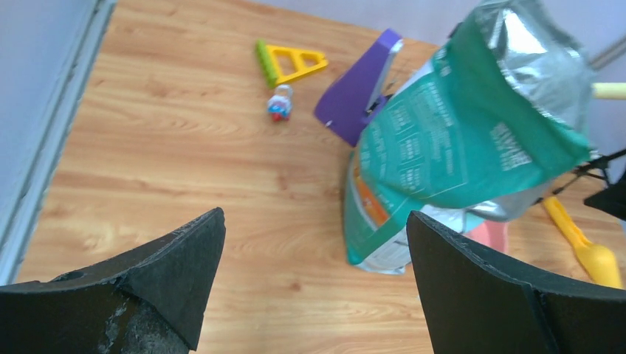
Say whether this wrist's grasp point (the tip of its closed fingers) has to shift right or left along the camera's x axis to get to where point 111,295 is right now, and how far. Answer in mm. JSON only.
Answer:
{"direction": "left", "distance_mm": 43}

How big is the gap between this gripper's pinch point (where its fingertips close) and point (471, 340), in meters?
0.08

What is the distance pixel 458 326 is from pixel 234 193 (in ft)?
1.45

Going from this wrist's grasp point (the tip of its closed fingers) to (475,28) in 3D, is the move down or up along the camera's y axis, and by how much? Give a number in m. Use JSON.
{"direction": "up", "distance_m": 0.133}

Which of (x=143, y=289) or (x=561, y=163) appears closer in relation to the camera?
(x=143, y=289)

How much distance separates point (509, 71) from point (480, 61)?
0.097 feet

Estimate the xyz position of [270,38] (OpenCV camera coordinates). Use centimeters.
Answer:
(-9.9, -29.1, 65.5)

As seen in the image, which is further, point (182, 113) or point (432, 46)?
point (432, 46)

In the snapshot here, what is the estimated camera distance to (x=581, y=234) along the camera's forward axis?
2.098 ft

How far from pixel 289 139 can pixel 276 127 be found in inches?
1.20

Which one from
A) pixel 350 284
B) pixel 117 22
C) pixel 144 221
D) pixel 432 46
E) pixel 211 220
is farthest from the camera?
pixel 432 46

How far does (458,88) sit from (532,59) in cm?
6.2

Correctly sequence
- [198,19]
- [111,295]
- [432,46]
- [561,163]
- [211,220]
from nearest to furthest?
[111,295], [211,220], [561,163], [198,19], [432,46]

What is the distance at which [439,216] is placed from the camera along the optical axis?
0.35 metres

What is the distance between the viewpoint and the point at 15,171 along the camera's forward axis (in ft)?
1.44

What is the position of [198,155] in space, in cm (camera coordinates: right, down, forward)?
(-19.3, -3.8, 50.9)

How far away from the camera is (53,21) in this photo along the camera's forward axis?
49.8cm

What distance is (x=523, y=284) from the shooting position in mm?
70

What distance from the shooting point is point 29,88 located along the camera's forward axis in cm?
45.8

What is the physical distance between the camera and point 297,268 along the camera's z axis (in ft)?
1.58

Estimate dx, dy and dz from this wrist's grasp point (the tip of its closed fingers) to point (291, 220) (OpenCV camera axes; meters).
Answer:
(-0.041, 0.048, 0.359)

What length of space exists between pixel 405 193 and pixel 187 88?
1.409ft

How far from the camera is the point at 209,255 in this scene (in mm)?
128

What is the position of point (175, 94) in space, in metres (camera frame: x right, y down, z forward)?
(-0.245, -0.146, 0.542)

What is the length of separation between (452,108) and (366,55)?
21.4 cm

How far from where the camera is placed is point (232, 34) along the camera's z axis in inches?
24.89

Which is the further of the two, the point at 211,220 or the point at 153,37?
the point at 153,37
